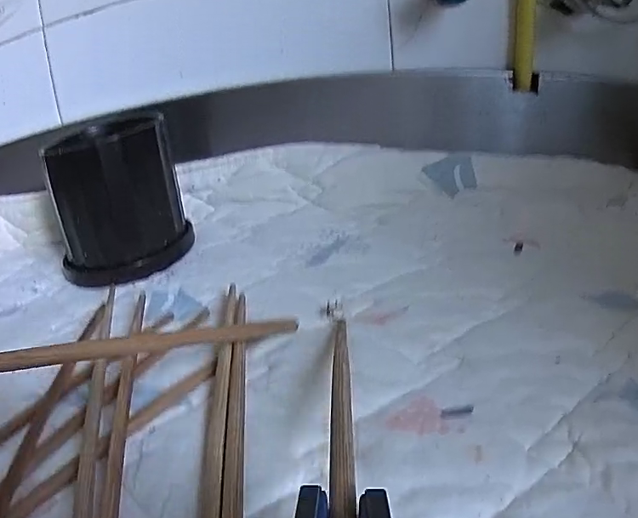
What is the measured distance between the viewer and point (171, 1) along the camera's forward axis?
44.2 cm

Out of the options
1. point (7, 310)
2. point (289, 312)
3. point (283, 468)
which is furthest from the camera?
point (7, 310)

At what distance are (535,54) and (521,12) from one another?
1.85 inches

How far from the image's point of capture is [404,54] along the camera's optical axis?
46.7 centimetres

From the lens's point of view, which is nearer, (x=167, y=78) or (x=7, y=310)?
(x=7, y=310)

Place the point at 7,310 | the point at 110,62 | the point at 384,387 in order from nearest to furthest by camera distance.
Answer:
the point at 384,387 → the point at 7,310 → the point at 110,62

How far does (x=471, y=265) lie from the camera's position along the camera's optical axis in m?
0.341

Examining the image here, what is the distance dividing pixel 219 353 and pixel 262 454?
8.0 centimetres

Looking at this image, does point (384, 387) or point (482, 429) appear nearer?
point (482, 429)

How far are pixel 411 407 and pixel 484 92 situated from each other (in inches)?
13.33

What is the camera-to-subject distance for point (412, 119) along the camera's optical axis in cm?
46.4

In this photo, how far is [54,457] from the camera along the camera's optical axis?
0.703ft

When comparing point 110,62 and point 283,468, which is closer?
point 283,468

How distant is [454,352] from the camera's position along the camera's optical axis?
25.7cm

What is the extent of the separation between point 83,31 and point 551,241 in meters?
0.463

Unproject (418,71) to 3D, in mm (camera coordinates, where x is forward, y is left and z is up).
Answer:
(462, -89, 179)

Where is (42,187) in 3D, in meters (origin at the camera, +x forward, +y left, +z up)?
(0.486, 0.283, 0.085)

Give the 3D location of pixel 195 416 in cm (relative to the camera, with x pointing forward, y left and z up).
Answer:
(23.4, 5.9, -7.3)

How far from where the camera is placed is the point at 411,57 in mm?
468

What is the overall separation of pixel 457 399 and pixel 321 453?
6.7cm

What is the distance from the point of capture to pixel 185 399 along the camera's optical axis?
24.6 cm

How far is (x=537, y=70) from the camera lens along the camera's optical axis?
18.14 inches

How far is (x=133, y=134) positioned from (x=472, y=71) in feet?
0.987
